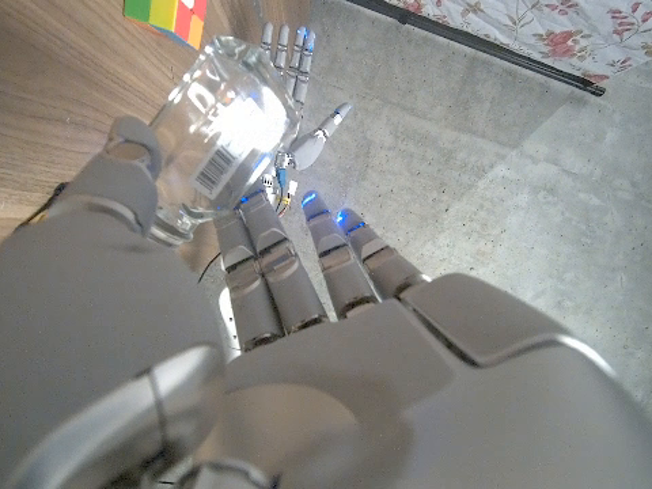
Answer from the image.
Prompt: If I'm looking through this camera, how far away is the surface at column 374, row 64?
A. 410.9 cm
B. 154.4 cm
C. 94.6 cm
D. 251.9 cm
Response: C

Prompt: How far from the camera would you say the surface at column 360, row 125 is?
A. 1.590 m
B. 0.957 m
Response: B

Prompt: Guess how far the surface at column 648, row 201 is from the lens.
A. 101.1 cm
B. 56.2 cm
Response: A

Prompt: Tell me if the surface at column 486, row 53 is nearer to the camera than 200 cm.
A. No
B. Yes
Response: B

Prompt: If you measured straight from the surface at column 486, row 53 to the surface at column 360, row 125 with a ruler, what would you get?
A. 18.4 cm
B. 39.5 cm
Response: B

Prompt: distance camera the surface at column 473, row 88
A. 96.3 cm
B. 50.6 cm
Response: A

